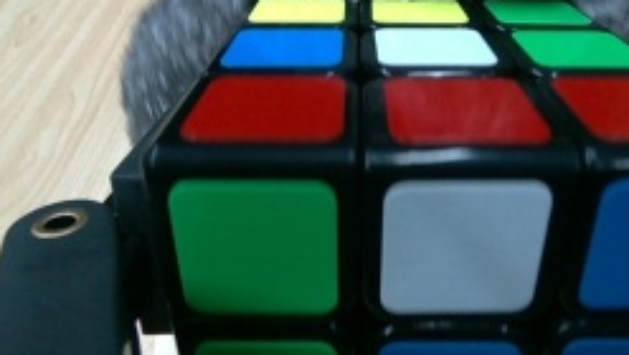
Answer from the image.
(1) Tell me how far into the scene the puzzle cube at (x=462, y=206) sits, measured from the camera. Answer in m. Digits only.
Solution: 0.060
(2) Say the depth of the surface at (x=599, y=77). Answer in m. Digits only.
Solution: 0.069
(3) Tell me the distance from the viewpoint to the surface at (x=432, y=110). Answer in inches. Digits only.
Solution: 2.6
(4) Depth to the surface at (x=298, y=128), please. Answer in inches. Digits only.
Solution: 2.5
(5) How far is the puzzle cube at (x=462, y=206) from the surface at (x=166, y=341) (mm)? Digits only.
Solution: 176
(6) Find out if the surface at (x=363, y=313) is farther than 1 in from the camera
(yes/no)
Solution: yes
